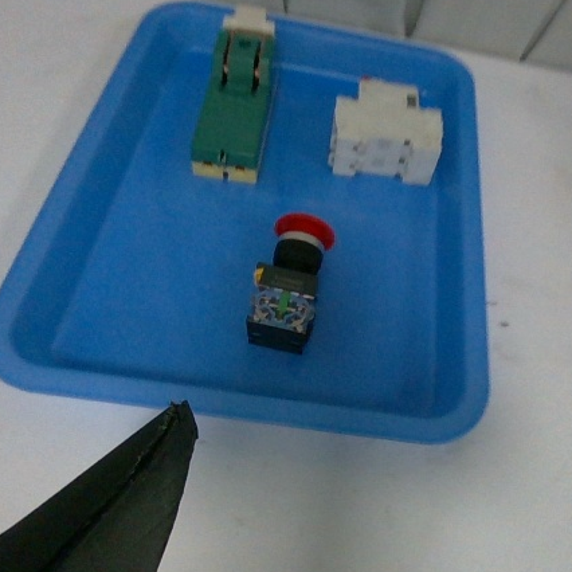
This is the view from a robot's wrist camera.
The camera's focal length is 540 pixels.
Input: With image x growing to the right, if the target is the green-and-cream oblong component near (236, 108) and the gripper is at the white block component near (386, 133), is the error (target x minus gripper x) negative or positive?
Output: Negative
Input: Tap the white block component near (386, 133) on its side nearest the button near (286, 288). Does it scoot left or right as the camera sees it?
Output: Right
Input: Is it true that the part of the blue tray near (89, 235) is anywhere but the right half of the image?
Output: Yes
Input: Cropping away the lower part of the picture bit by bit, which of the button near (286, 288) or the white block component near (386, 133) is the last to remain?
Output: The white block component
